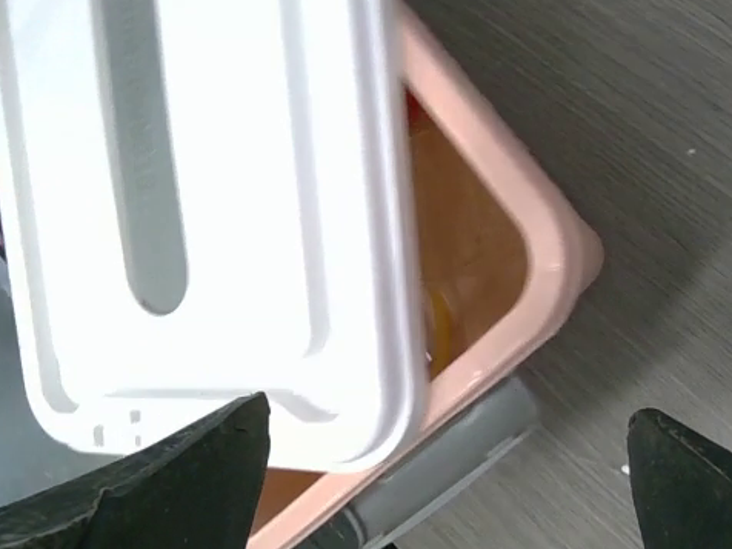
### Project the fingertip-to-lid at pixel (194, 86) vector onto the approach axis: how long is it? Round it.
about 15 centimetres

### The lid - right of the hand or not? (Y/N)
N

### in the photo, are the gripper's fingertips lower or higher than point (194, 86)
lower

